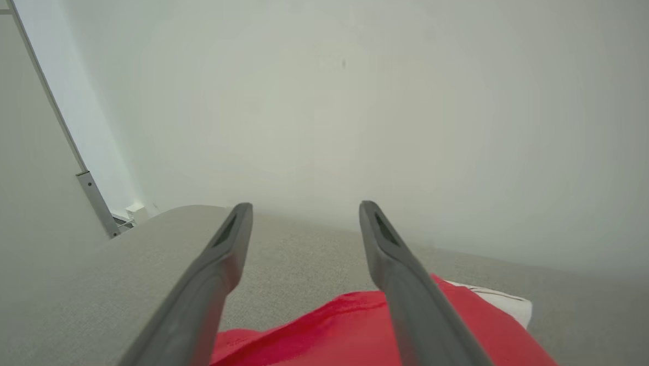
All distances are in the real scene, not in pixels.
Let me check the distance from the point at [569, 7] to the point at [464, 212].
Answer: Approximately 29.8 centimetres.
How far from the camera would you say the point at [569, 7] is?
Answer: Approximately 31.0 centimetres.
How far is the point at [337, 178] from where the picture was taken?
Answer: Approximately 52.8 centimetres.
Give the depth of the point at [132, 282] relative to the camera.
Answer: Approximately 34.7 centimetres.
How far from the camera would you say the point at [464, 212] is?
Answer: Approximately 45.1 centimetres.
